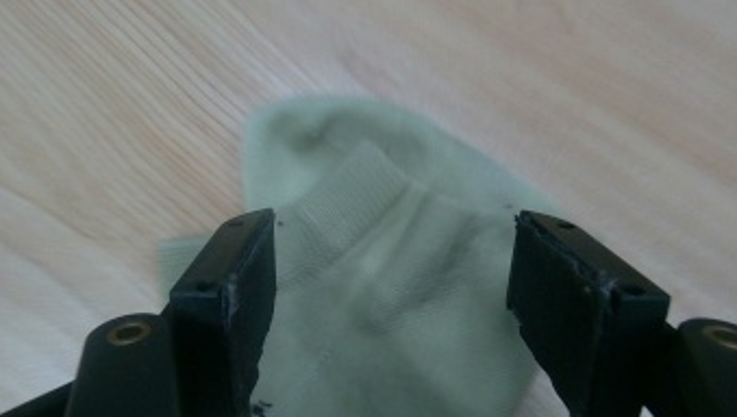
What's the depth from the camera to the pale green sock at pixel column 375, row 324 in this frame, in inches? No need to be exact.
The depth is 4 in.
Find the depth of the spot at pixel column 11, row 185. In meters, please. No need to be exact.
The spot at pixel column 11, row 185 sits about 0.13 m away.
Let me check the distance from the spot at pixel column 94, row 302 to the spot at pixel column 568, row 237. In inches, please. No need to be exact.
Just about 5 in.
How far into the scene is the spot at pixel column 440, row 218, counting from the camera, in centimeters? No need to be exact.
I'd estimate 12 cm.
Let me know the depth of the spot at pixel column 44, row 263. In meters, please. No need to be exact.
It's roughly 0.13 m from the lens.
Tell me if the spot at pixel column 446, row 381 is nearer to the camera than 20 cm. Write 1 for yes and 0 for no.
1
